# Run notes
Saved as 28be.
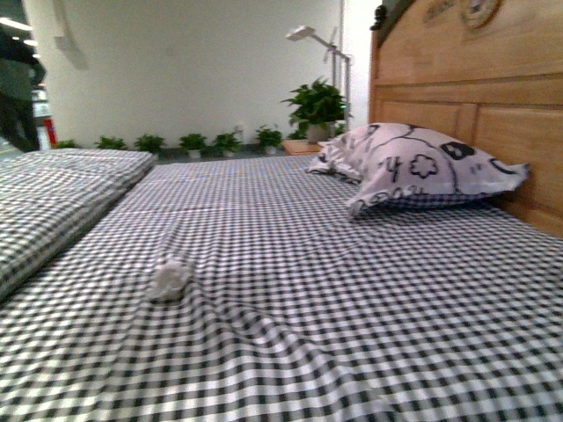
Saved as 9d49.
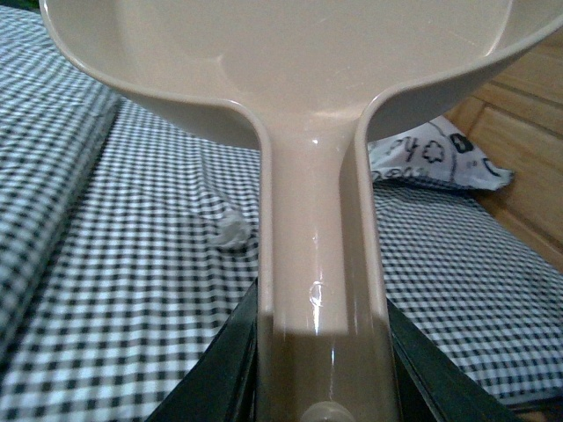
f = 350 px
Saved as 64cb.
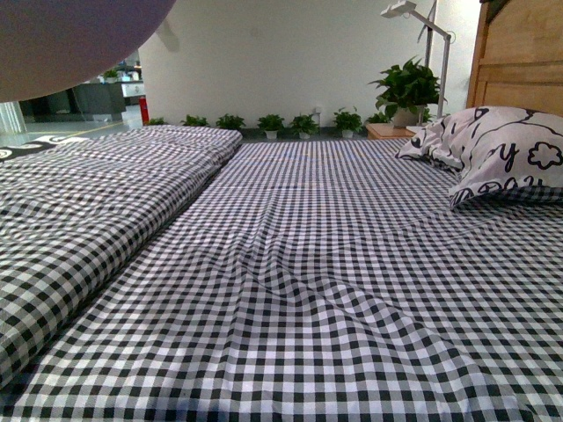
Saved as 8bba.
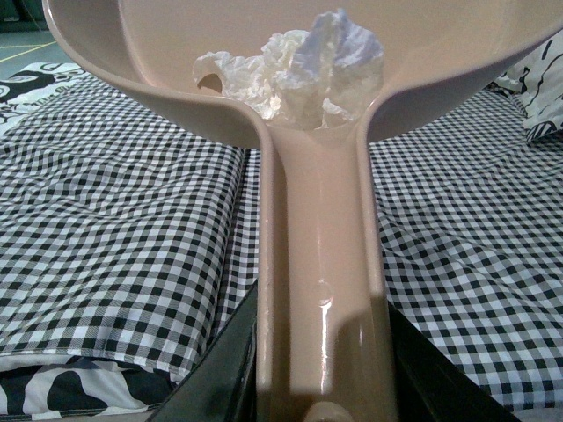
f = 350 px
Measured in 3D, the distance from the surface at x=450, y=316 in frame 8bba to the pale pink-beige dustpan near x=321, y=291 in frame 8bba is 39.8 centimetres.
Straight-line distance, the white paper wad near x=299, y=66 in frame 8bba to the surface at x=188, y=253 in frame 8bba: 32.7 centimetres.
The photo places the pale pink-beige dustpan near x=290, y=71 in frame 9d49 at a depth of 17.1 centimetres.
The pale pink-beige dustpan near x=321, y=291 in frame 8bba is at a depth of 8.3 centimetres.
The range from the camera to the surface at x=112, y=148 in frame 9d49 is 70.1 centimetres.
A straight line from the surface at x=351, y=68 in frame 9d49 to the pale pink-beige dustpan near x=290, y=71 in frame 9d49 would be 2.9 centimetres long.
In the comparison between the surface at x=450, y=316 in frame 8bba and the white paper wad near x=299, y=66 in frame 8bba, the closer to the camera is the white paper wad near x=299, y=66 in frame 8bba.
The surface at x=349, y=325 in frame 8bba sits 7.8 centimetres from the camera.
